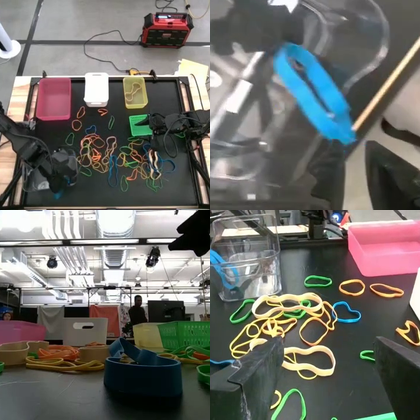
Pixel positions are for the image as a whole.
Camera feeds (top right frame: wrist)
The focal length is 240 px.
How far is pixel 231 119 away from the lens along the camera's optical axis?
276 millimetres

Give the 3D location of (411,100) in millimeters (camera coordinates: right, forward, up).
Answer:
(219, 522, 11)

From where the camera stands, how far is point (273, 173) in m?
0.318

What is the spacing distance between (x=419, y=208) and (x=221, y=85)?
0.799ft

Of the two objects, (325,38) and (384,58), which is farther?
(384,58)

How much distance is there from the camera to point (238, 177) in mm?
305

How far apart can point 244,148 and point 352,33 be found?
18.9cm

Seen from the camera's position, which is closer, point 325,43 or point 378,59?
point 325,43

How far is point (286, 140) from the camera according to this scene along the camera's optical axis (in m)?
0.306

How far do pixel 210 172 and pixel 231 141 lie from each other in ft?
0.156

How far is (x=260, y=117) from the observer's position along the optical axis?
11.22 inches

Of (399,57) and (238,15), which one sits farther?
(399,57)

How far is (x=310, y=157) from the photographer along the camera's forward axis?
327 millimetres

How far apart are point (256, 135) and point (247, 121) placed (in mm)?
22

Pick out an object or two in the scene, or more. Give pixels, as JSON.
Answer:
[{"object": "blue rubber band", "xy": [314, 90]}]

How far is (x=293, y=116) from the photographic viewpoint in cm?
29.5

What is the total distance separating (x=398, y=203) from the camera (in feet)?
0.209

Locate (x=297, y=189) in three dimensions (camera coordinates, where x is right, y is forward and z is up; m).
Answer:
(-0.004, 0.063, -0.022)
